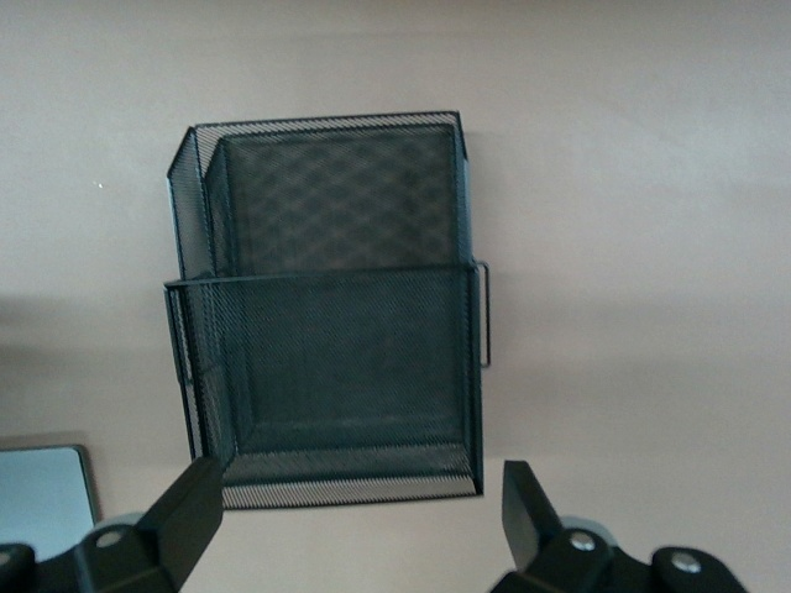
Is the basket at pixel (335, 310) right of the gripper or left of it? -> left
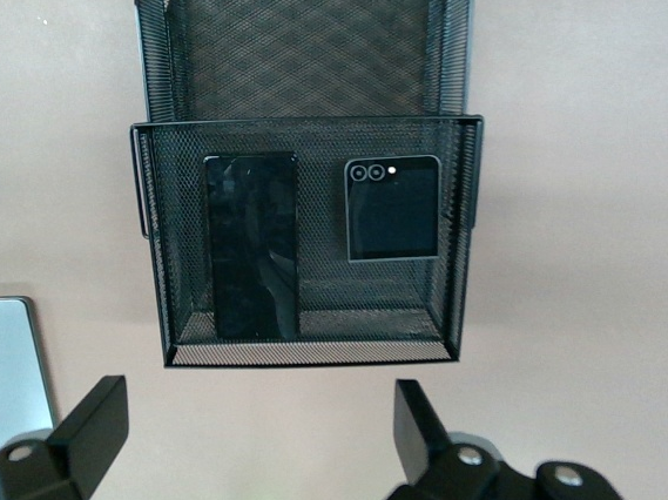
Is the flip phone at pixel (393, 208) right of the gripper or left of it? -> right
